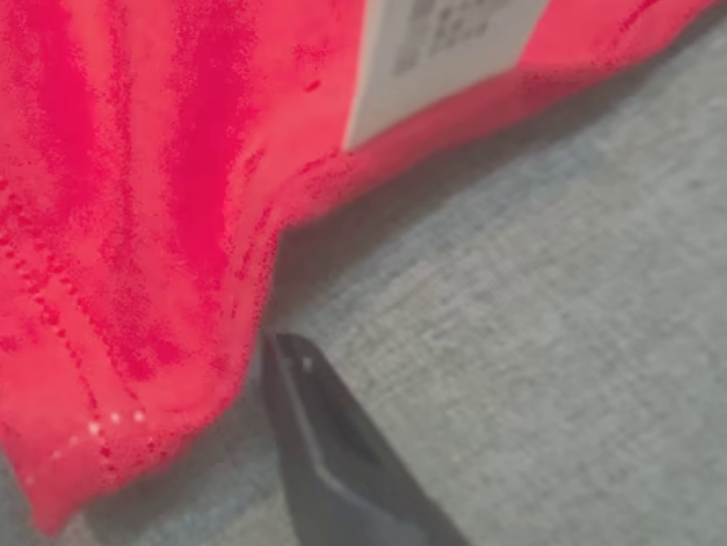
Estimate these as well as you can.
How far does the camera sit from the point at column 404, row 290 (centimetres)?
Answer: Approximately 11.7 cm.
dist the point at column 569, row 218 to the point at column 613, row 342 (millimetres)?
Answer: Approximately 17 mm.
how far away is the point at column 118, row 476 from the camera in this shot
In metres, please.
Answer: Approximately 0.100 m.
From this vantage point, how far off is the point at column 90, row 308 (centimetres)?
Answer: Approximately 10.8 cm.
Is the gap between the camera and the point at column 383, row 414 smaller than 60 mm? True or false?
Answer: False.
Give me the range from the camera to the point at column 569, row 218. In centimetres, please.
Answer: Approximately 12.0 cm.
